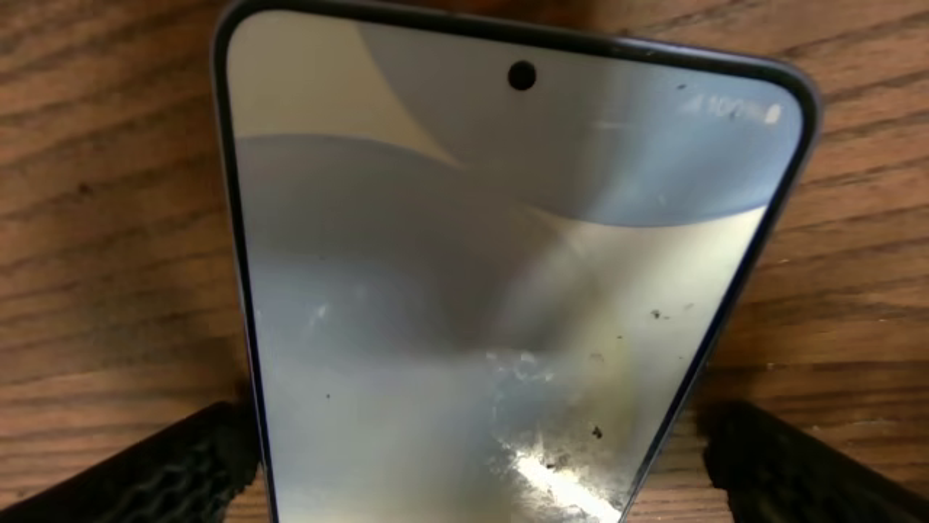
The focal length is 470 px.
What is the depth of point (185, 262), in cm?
7.9
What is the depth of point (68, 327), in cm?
8.7
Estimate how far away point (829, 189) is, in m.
0.070
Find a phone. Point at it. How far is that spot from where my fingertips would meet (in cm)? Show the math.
Where the fingertips would meet: pixel (461, 429), depth ≈ 9.5 cm
Phone: pixel (511, 182), depth ≈ 6.8 cm
Forward = object depth − fingertip depth = 6.8 − 9.5 = -2.7 cm
Right of the fingertips ≈ 0.8 cm
Down from the fingertips ≈ -4.5 cm
Distance = √(forward² + right² + down²) = √((-2.7)² + 0.8² + (-4.5)²) = 5.3 cm
